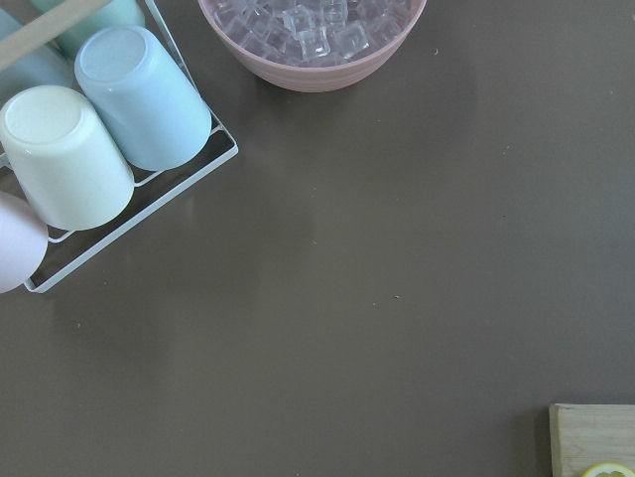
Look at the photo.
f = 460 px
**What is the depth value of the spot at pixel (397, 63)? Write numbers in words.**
eighteen inches

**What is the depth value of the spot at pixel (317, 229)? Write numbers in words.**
seventeen inches

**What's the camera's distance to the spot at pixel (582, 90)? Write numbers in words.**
eighteen inches

